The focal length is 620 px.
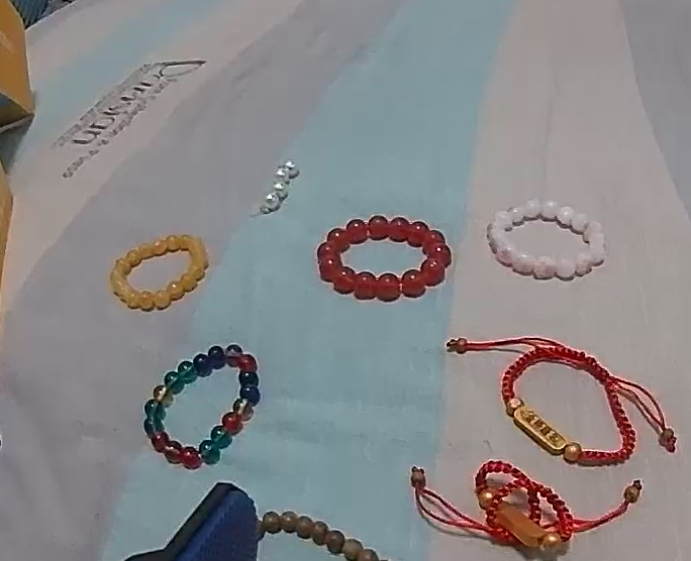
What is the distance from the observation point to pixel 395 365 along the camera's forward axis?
12.19 inches

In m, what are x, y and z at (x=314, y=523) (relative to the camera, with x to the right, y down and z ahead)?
(-0.017, 0.101, 0.249)

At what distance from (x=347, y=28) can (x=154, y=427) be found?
1.872 ft

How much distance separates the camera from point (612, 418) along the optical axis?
10.34 inches

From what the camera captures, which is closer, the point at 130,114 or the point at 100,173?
the point at 100,173

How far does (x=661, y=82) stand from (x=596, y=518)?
0.488 meters

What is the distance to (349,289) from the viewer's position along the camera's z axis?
353 mm

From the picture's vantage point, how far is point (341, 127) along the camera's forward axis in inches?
20.09

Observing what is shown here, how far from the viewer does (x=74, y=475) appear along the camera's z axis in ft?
0.940

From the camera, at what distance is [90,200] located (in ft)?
1.548

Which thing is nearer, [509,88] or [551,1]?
[509,88]

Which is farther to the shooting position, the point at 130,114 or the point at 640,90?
the point at 130,114

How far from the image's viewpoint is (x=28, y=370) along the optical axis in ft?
1.120

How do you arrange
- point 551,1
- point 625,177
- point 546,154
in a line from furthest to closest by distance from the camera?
point 551,1 → point 546,154 → point 625,177

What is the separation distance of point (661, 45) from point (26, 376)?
704mm

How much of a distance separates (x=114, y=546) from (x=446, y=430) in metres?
0.167

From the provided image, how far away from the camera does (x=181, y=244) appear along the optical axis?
0.404 m

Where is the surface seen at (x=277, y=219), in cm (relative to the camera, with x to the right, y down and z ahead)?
(-4.6, -4.0, 41.5)

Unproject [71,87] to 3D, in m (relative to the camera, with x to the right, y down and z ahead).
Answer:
(-0.359, -0.240, 0.710)

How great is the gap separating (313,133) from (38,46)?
0.676 m

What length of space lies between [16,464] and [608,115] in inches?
20.13

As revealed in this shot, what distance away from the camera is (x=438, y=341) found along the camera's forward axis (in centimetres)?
31.6

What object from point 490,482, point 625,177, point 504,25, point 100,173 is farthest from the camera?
point 504,25
